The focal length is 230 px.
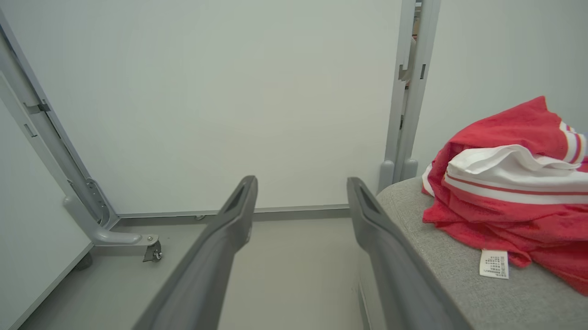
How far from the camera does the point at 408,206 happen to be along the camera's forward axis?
1.095 ft

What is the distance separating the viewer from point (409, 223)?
1.020 ft

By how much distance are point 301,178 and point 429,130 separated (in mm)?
368

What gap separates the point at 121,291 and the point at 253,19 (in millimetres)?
769

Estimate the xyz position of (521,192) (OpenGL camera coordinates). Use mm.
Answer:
(221, -27, -210)

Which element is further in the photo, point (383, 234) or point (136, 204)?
point (136, 204)

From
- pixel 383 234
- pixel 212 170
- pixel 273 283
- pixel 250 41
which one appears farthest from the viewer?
pixel 212 170

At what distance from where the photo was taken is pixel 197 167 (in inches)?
26.11

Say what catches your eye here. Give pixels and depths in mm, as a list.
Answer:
- clothing (510, 184): 212 mm

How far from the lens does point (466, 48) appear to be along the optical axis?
484 millimetres

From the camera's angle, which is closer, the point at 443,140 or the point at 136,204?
the point at 443,140

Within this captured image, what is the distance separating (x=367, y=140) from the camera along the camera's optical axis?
0.609 metres

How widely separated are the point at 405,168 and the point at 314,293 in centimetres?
41.2

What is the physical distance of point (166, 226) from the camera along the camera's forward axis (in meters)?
0.797

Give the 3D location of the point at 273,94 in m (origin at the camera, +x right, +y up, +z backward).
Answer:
(-0.051, 0.175, -0.557)

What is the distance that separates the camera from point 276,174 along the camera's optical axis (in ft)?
2.192

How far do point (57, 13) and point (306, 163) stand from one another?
2.246 feet

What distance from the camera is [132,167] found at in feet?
2.186
